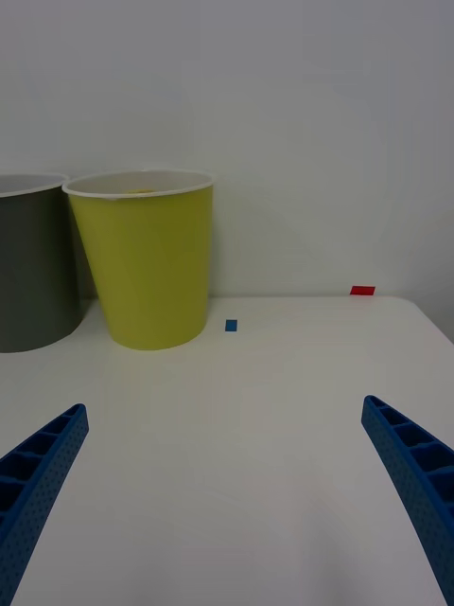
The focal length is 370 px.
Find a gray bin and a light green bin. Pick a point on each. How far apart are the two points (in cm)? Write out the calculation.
Gray bin: at (34, 266), depth ≈ 50.1 cm
Light green bin: at (151, 259), depth ≈ 47.4 cm
Offset in the image plane ≈ 16.5 cm
Depth offset = 50.1 − 47.4 = 2.7 cm
Straight-line distance = √(offset in the image plane² + depth offset²) = √(16.5² + 2.7²) = 16.7 cm
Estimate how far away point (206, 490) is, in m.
0.345
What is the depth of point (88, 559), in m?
0.291
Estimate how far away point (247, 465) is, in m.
0.370
